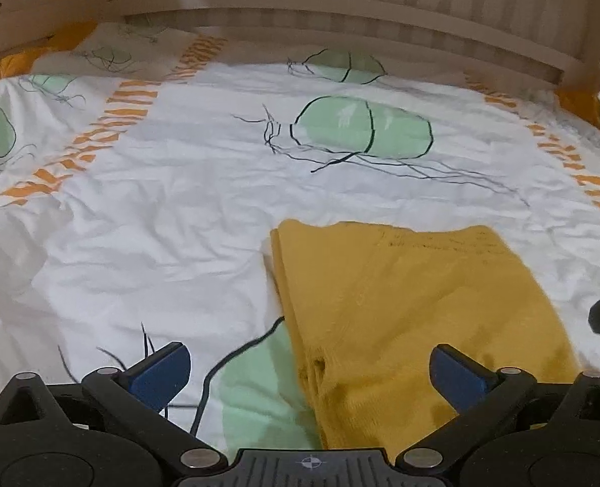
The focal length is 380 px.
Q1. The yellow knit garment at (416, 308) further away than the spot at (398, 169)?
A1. no

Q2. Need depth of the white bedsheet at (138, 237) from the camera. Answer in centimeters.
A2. 31.9 centimeters

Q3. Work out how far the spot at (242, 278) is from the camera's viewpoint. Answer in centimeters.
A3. 28.9 centimeters

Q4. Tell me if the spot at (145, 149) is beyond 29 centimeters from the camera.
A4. yes

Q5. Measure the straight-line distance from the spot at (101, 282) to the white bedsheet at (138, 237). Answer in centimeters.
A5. 6.4 centimeters

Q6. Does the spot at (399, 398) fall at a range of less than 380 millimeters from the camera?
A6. yes

